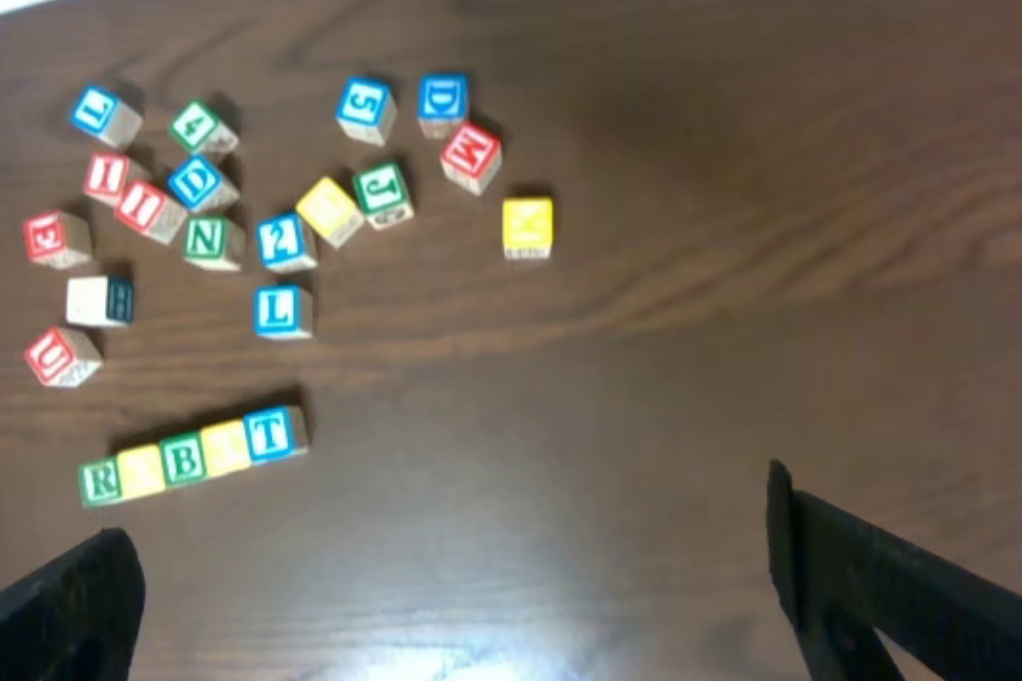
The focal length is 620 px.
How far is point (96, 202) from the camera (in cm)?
47.0
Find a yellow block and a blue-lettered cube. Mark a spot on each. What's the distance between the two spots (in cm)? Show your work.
Yellow block: pixel (225, 447), depth ~ 40.0 cm
Blue-lettered cube: pixel (367, 112), depth ~ 41.4 cm
Difference in the image plane ~ 23.9 cm
Depth difference = 41.4 - 40.0 = 1.4 cm
Total distance = sqrt(difference in the image plane**2 + depth difference**2) = sqrt(23.9**2 + 1.4**2) = 23.9 cm
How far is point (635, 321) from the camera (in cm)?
40.3
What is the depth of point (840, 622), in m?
0.081
